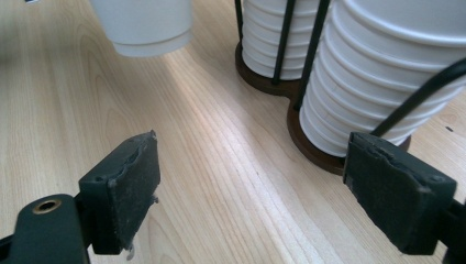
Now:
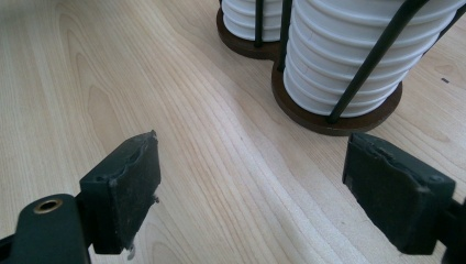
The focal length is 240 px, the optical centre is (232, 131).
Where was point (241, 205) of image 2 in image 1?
[256, 241]
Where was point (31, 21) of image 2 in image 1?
[53, 40]
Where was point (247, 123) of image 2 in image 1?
[263, 158]
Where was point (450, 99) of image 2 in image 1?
[454, 147]
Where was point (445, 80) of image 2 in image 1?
[449, 129]
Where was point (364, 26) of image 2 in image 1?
[389, 89]
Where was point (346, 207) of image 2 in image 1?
[359, 249]
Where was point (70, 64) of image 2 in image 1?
[90, 85]
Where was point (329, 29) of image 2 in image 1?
[355, 86]
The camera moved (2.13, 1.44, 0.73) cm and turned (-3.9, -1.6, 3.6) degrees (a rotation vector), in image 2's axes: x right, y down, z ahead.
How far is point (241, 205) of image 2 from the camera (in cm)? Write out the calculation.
Same point in image 1: (256, 241)
Lens distortion: small
Without the rotation = (256, 241) rotated by (3.9, 1.6, -3.6) degrees = (268, 220)
Shift in x = 268 - 241 = 27 px
Pixels from centre = 268 - 232 = 36 px
Depth = (focal length · move right - pixels from centre · move ahead) / shift = (240 · 2.13 - 36 · 0.73) / 27 = (511.2 - 26.28) / 27 = 484.92 / 27 = 18.0 cm
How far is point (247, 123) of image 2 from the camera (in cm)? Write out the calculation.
Same point in image 1: (263, 158)
Lens distortion: small
Without the rotation = (263, 158) rotated by (3.9, 1.6, -3.6) degrees = (271, 139)
Shift in x = 271 - 247 = 24 px
Pixels from centre = 271 - 232 = 39 px
Depth = (focal length · move right - pixels from centre · move ahead) / shift = (240 · 2.13 - 39 · 0.73) / 24 = (511.2 - 28.47) / 24 = 482.73 / 24 = 20.1 cm
